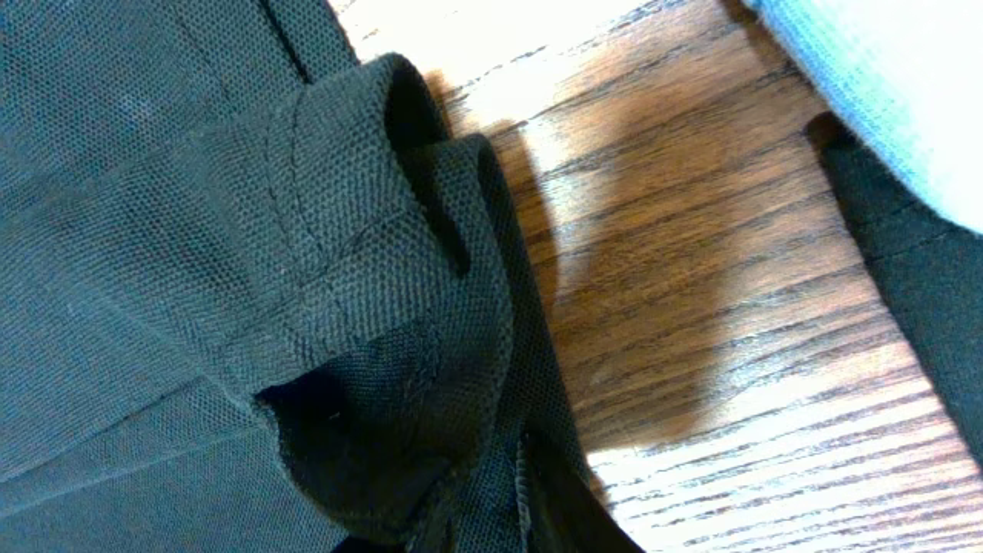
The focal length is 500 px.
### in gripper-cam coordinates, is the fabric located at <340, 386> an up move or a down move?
up

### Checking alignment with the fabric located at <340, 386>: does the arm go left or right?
left

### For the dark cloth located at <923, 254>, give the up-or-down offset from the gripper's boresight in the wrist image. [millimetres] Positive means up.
+44

